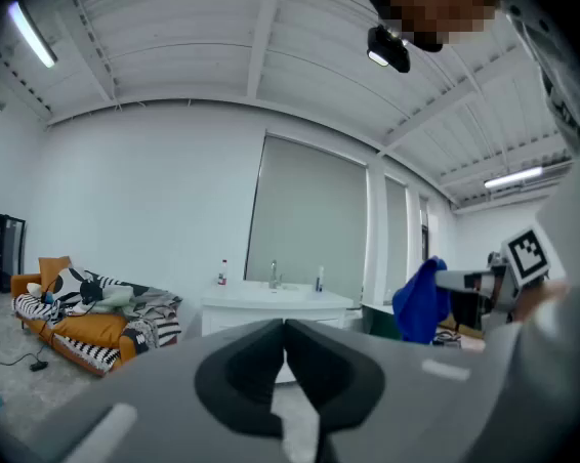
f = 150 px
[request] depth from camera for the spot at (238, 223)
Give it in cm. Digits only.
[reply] 134.4
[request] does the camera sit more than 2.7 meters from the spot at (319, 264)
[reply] No.
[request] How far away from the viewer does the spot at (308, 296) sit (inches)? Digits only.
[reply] 42.9
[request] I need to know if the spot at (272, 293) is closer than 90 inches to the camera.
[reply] Yes.
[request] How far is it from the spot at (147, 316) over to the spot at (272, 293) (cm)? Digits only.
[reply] 86.5
